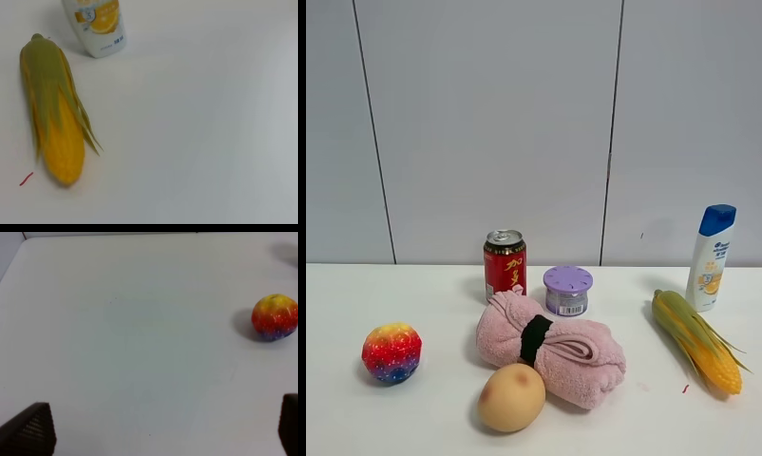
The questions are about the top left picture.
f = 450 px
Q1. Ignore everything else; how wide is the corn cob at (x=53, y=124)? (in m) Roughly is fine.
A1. It measures about 0.05 metres.

